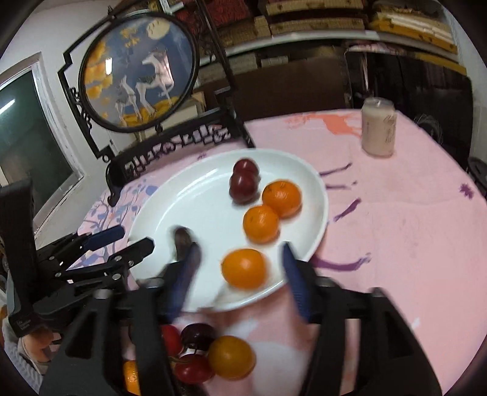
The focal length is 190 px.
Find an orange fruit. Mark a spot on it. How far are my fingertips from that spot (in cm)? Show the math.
Where the fingertips would meet: pixel (242, 250), depth ≈ 12.9 cm
Orange fruit: pixel (281, 196), depth ≈ 19.3 cm
Ahead = object depth - fingertip depth = 19.3 - 12.9 = 6.4 cm
Right of the fingertips ≈ 4.2 cm
Down from the fingertips ≈ -4.0 cm
Straight-line distance = sqrt(ahead^2 + right^2 + down^2) = sqrt(6.4^2 + 4.2^2 + (-4.0)^2) = 8.6 cm
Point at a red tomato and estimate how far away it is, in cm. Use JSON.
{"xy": [171, 336], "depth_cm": 12.1}
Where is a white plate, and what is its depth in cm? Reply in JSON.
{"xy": [195, 199], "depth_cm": 28.8}
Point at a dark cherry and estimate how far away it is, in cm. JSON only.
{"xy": [197, 336], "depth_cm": 11.9}
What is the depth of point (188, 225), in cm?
24.9
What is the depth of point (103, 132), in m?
1.037
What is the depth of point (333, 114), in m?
0.417
